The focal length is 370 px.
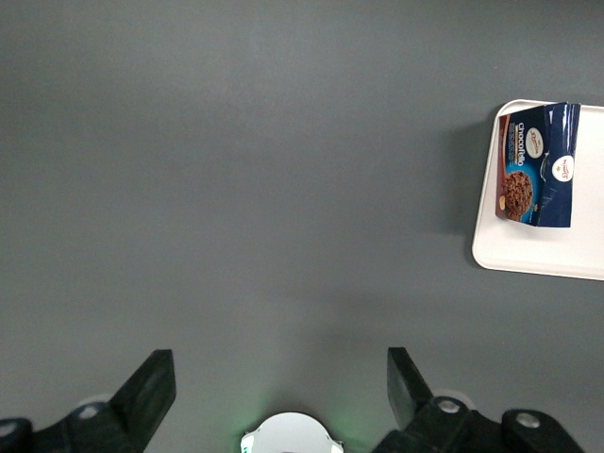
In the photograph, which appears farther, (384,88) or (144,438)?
(384,88)

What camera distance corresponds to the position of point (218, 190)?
583mm

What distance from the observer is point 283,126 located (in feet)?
1.830

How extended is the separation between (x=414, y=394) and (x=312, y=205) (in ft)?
1.581

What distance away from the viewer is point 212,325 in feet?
2.097

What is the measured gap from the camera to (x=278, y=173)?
1.884 ft

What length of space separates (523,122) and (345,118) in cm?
24.1

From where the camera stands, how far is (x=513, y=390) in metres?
0.643

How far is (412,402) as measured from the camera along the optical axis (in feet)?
0.367

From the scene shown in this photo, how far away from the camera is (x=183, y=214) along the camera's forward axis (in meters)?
0.594

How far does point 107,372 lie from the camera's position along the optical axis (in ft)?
2.171

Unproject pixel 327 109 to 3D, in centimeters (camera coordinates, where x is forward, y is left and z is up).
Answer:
(55.0, -3.5, 18.4)

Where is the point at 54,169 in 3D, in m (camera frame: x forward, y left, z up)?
(0.577, 0.397, 0.098)

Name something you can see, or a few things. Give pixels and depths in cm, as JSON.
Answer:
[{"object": "tray", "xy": [528, 247], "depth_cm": 59.3}, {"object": "box", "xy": [538, 165], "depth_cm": 46.8}]

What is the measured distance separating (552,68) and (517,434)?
60.6cm

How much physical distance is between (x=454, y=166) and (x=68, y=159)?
60.5 cm

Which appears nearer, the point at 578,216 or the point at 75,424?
the point at 75,424

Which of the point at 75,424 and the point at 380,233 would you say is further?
the point at 380,233
